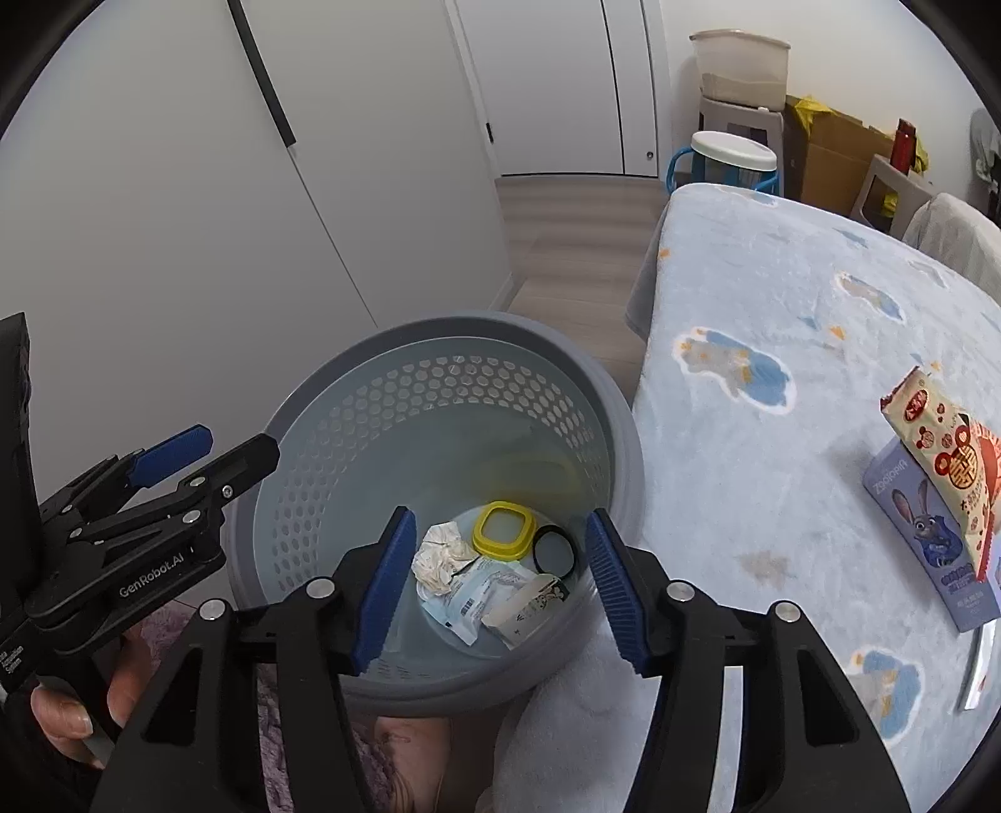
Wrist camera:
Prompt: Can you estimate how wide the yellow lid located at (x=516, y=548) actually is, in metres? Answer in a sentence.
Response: For the yellow lid located at (x=516, y=548), the width is 0.066m.

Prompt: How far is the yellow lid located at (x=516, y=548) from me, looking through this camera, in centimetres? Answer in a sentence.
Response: The depth of the yellow lid located at (x=516, y=548) is 40.3cm.

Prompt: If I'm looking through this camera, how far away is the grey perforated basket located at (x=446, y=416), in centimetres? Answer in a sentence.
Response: The z-distance from the camera to the grey perforated basket located at (x=446, y=416) is 34.5cm.

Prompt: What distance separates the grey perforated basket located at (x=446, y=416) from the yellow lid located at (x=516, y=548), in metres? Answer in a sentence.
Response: The grey perforated basket located at (x=446, y=416) and the yellow lid located at (x=516, y=548) sit about 0.169m from each other.

